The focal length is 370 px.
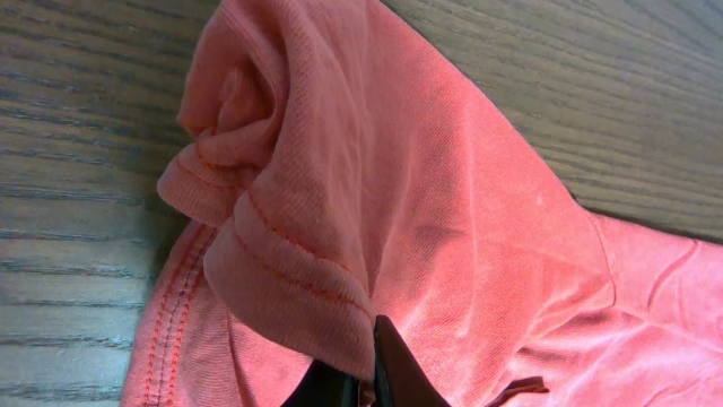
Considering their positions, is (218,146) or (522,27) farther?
(522,27)

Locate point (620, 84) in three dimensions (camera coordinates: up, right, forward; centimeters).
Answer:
(6.1, 13.0, 18.3)

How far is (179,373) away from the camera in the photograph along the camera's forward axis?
0.115m

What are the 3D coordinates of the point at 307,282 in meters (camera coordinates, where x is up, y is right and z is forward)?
(-0.018, -0.013, 0.083)

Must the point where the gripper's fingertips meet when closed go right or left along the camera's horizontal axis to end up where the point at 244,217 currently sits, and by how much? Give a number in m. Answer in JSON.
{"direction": "left", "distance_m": 0.028}

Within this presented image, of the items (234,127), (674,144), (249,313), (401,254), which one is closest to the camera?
(249,313)

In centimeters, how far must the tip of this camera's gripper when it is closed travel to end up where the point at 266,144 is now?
5.6

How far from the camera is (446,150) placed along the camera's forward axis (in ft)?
0.454

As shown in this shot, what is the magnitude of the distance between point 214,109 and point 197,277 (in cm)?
5.2

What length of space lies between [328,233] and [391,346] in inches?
1.17

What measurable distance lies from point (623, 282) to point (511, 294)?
74mm

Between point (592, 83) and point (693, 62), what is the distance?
0.259ft

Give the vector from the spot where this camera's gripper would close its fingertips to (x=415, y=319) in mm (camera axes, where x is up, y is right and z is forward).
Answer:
(-10, 21, 45)

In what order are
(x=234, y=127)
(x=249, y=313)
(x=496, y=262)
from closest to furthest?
(x=249, y=313)
(x=234, y=127)
(x=496, y=262)

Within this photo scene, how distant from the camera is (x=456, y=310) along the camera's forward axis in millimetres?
146

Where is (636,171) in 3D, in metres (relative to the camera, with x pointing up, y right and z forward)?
(0.018, 0.145, 0.193)

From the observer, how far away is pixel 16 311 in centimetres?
10.4

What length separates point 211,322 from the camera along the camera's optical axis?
11.6 cm

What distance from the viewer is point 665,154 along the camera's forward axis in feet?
0.658

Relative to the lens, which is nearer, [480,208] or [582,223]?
[480,208]

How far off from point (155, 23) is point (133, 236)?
65 mm

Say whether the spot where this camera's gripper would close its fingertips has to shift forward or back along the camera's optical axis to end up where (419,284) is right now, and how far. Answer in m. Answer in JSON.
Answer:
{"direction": "forward", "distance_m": 0.041}

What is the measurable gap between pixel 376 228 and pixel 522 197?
7.1 centimetres

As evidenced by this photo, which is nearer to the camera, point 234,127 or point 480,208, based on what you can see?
point 234,127

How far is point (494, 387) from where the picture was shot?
0.522 feet

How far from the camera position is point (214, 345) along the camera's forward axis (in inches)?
4.59

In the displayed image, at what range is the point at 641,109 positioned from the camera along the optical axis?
190 millimetres
